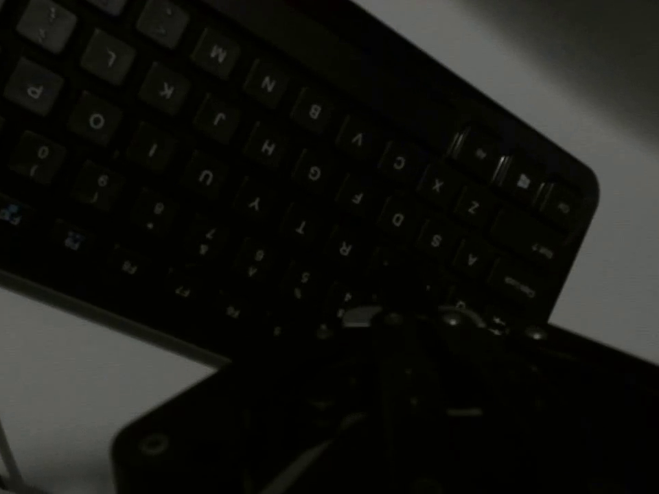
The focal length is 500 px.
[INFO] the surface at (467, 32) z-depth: 21.1 cm
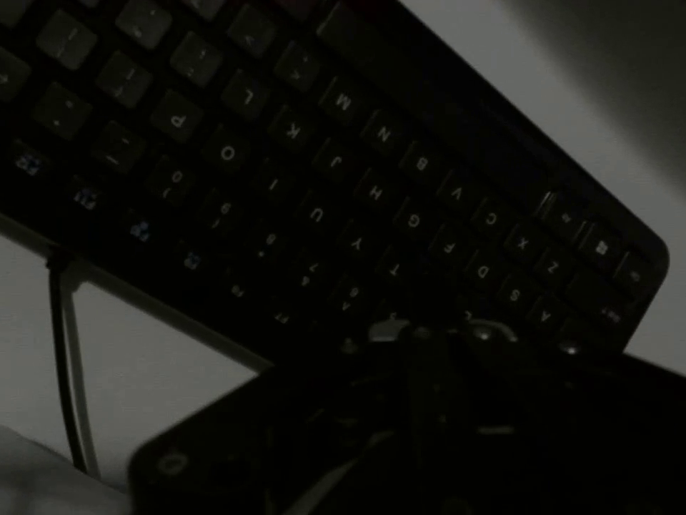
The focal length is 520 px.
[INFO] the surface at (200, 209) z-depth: 17.6 cm
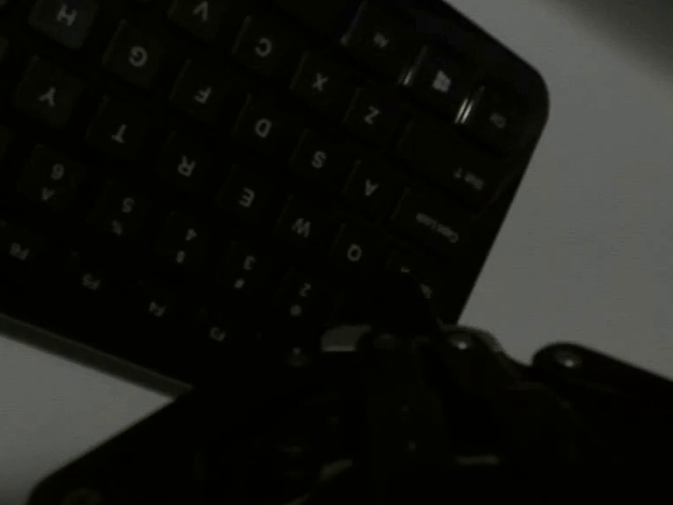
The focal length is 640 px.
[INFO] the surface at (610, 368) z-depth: 12.7 cm
